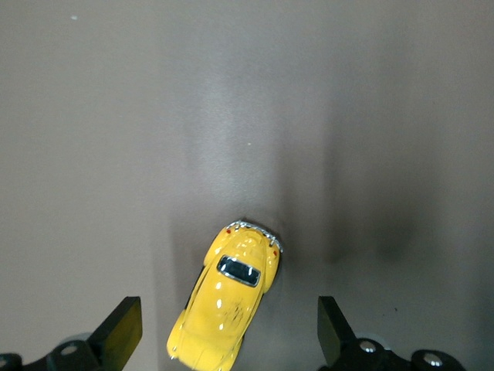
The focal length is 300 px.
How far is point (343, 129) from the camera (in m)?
0.19
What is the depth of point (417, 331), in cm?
20.0
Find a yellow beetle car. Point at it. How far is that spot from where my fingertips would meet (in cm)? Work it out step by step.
Where the fingertips would meet: pixel (230, 302), depth ≈ 16.4 cm
Yellow beetle car: pixel (242, 256), depth ≈ 17.5 cm
Forward = object depth - fingertip depth = 17.5 - 16.4 = 1.1 cm
Right of the fingertips ≈ 0.6 cm
Down from the fingertips ≈ -2.3 cm
Distance = sqrt(forward^2 + right^2 + down^2) = sqrt(1.1^2 + 0.6^2 + (-2.3)^2) = 2.6 cm
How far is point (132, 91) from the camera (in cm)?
20.0
